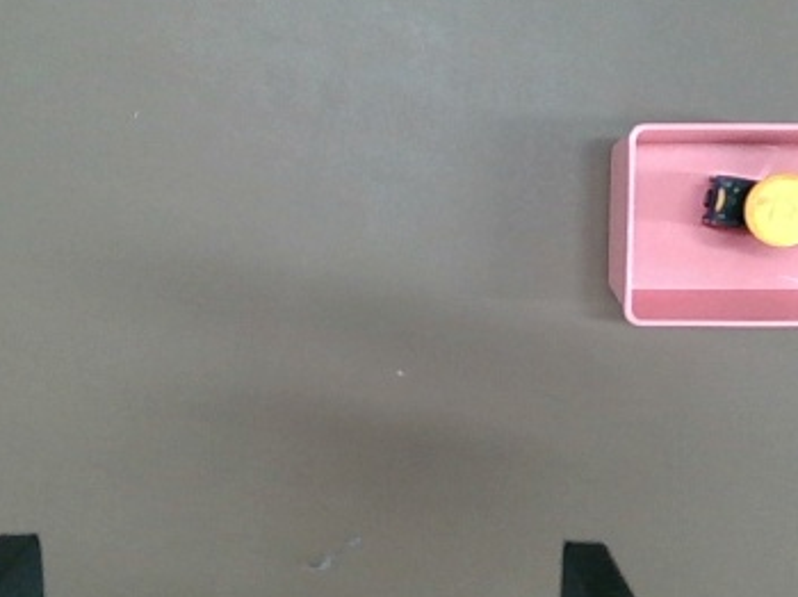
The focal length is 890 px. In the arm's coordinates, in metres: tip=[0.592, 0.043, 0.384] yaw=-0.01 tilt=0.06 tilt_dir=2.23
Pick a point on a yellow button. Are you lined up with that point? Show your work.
Yellow button: at (785, 206)
Going straight down, the gripper lands at: (369, 296)
Offset right in the picture ≈ 0.219 m
Offset up in the picture ≈ 0.055 m
Picture right, in the arm's axes = (cos(yaw), sin(yaw)) = (cos(-0.01), sin(-0.01)) = (1.000, -0.010)
Picture up, in the arm's axes = (-sin(yaw), cos(yaw)) = (0.010, 1.000)
Move = offset right * picture right + offset up * picture up = 0.219 * (1.000, -0.010) + 0.055 * (0.010, 1.000) = (0.220, 0.053) m
New position = tip + move = (0.592, 0.043) + (0.220, 0.053) = (0.812, 0.096) m
Distance to move = sqrt(0.220^2 + 0.053^2) = 0.226 m
Lined up (within 0.02 m)? 0.226 >= 0.02, so no
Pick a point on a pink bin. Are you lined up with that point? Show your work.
Pink bin: at (678, 272)
Going straight down, the gripper lands at: (369, 296)
Offset right in the picture ≈ 0.190 m
Offset up in the picture ≈ 0.013 m
Picture right, in the arm's axes = (cos(yaw), sin(yaw)) = (cos(-0.01), sin(-0.01)) = (1.000, -0.010)
Picture up, in the arm's axes = (-sin(yaw), cos(yaw)) = (0.010, 1.000)
Move = offset right * picture right + offset up * picture up = 0.190 * (1.000, -0.010) + 0.013 * (0.010, 1.000) = (0.190, 0.011) m
New position = tip + move = (0.592, 0.043) + (0.190, 0.011) = (0.782, 0.054) m
Distance to move = sqrt(0.190^2 + 0.011^2) = 0.190 m
Lined up (within 0.02 m)? 0.190 >= 0.02, so no
